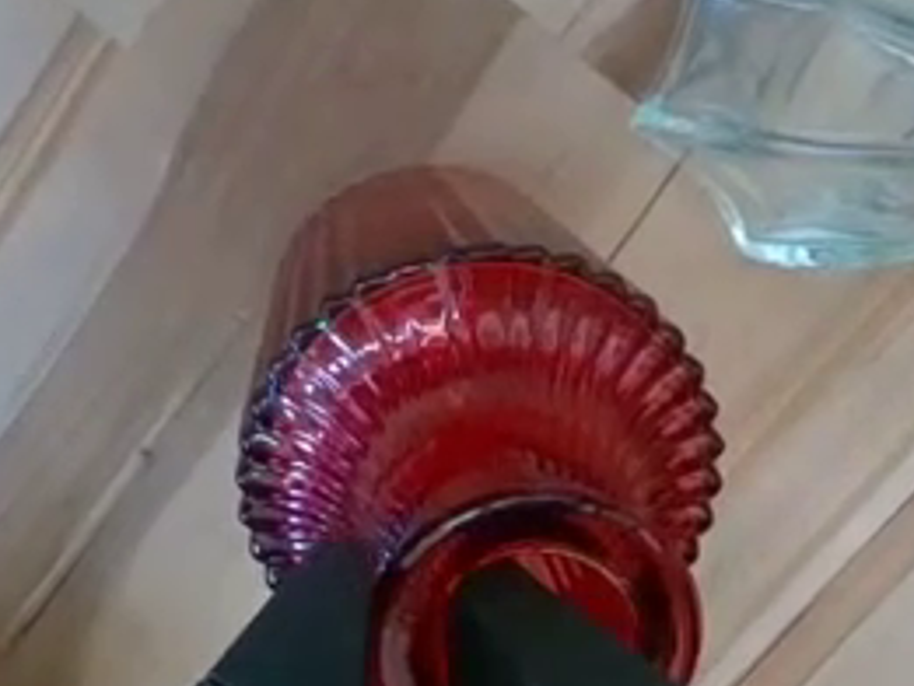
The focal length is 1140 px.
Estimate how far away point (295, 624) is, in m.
0.084
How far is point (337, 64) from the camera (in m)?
0.207
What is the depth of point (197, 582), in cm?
23.9
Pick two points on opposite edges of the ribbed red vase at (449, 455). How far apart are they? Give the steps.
Actual size ≈ 5.3 cm
Opposite edges: (248, 522), (703, 371)
Size in the image = √((703 − 248)² + (522 − 371)²) = 479 px
